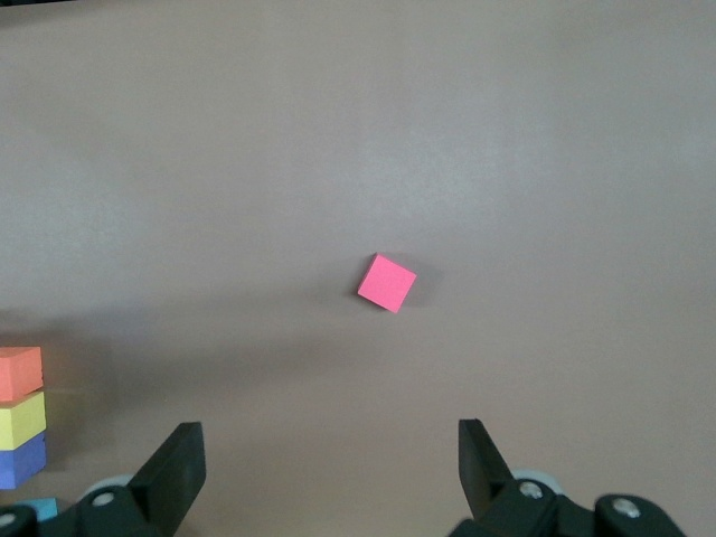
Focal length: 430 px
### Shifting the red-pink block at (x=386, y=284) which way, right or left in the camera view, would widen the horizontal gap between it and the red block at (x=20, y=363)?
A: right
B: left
A

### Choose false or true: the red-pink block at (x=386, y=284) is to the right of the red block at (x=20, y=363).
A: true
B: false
A

